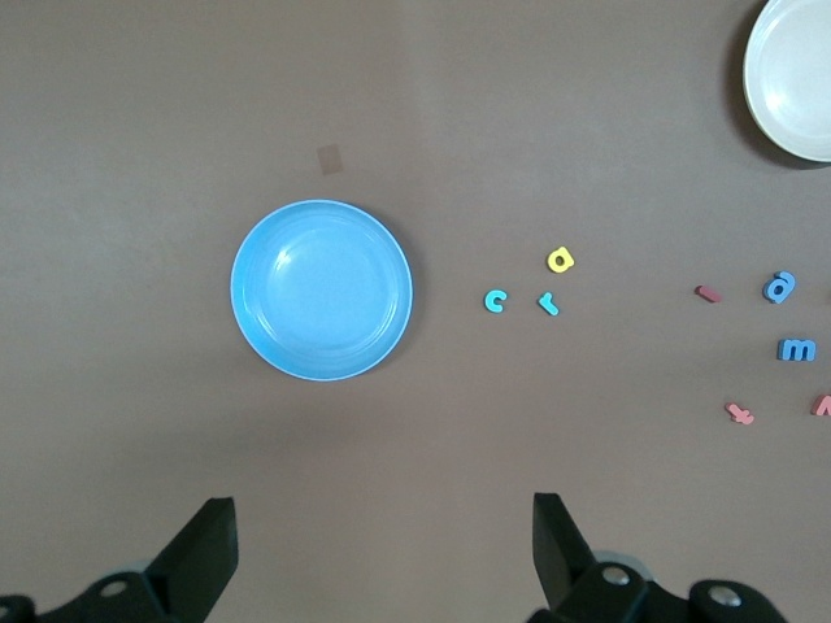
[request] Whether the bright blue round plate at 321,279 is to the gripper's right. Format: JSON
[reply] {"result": false}
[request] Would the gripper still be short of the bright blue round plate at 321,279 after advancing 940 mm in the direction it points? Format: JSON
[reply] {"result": false}
